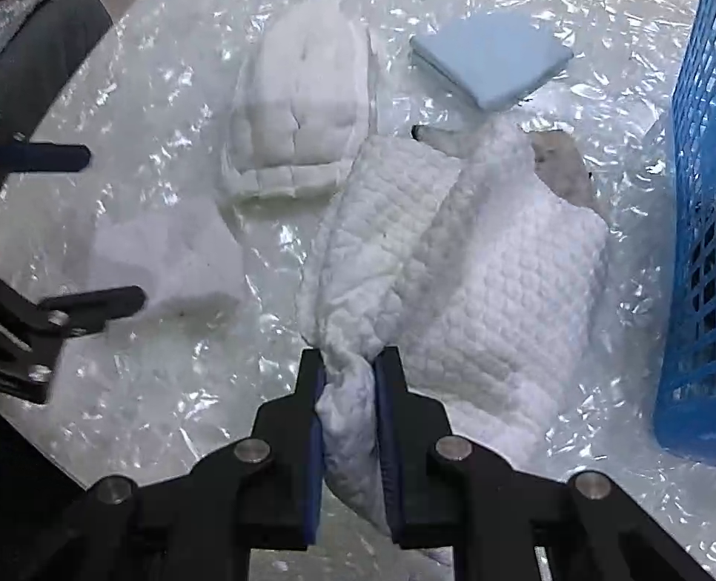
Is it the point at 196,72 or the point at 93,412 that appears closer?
the point at 93,412

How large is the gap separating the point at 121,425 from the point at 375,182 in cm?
18.1

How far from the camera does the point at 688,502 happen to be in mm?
149

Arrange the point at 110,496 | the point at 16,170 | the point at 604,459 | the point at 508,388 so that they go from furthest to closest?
the point at 16,170
the point at 604,459
the point at 508,388
the point at 110,496

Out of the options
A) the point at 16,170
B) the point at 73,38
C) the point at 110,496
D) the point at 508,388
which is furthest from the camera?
the point at 73,38

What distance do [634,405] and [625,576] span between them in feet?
0.484

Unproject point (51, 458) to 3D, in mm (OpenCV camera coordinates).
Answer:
(-176, 103, 208)

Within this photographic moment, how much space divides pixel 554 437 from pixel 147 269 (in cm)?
20.5

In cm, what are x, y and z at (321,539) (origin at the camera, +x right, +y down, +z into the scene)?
(-1.5, 10.9, 17.7)

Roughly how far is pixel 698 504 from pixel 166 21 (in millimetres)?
495

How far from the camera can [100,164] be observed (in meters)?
0.272

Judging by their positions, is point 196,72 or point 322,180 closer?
point 322,180

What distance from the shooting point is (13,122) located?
0.441m

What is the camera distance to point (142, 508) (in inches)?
2.68

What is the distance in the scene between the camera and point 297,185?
8.79 inches

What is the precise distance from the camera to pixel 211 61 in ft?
0.937

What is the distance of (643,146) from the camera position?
20.8 centimetres

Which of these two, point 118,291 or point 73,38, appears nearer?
point 118,291

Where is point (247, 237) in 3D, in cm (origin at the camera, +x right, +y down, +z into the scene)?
(-5.7, -2.7, 23.1)

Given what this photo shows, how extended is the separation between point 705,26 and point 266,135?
0.232 metres

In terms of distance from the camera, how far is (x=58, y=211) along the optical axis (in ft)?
0.874

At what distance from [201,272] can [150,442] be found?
91 millimetres

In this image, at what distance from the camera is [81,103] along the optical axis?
30.3cm
